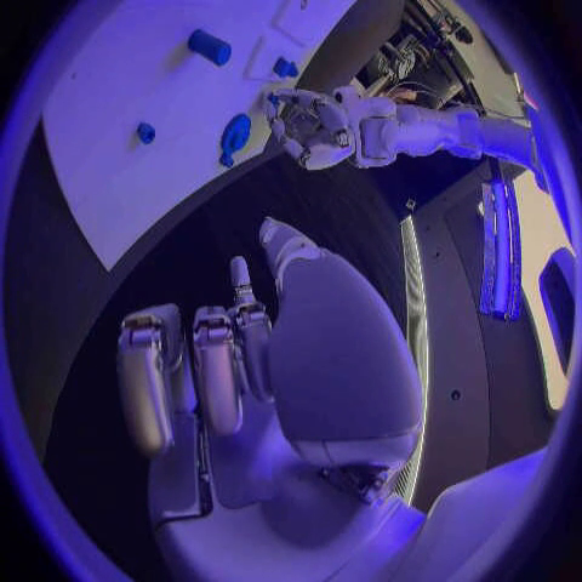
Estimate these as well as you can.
Out of pixel (216,224) and pixel (173,230), which one is the farther away? pixel (216,224)
How far into the scene is pixel (201,247), counting from the camera, in millimeters? Digits only. 302
Need to know the nearer one: pixel (222,148) or pixel (153,173). pixel (153,173)
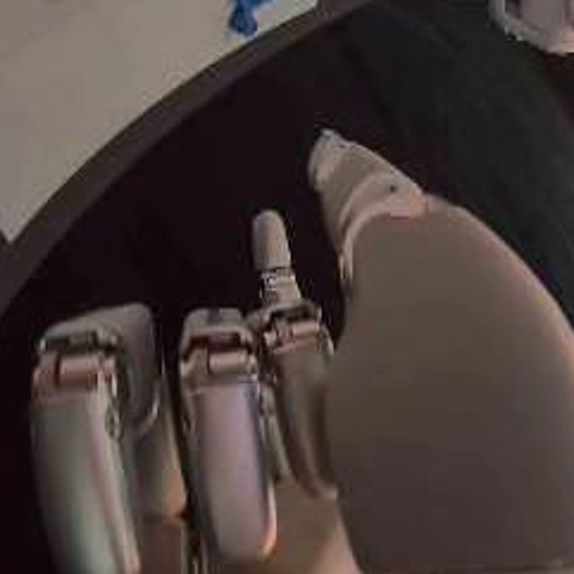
Out of pixel (127,3) and pixel (170,125), which one is the farther away? pixel (170,125)
How far into the scene is pixel (184,77), counting from the camera, in millimeters? Digits only. 264
Need to know the nearer one: pixel (246,8) or pixel (144,186). pixel (246,8)
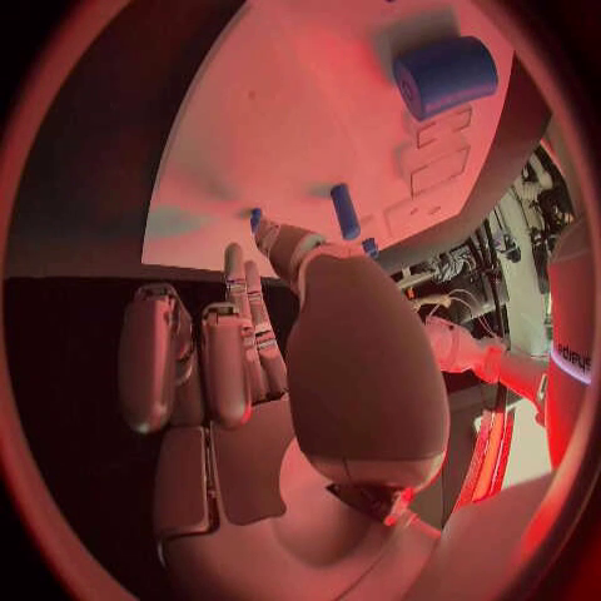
Out of pixel (178,231) and pixel (215,165), which one is the farther away? pixel (178,231)
How far into the scene is pixel (343,118), counting from the camera, in millimeters? Digits only. 86
Need to know the nearer one: pixel (157,199) or pixel (173,140). pixel (173,140)
